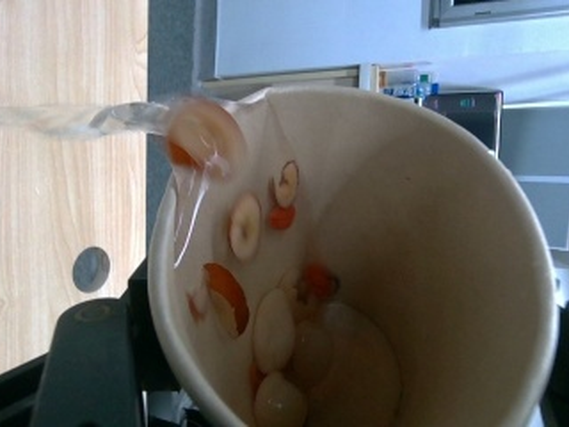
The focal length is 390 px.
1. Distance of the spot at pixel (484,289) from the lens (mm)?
Its depth is about 81 mm.
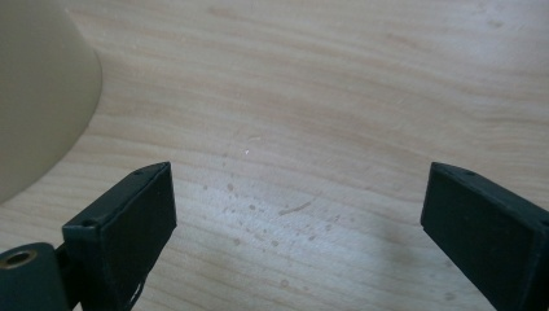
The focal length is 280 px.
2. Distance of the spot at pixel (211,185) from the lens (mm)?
Its depth is about 132 mm.
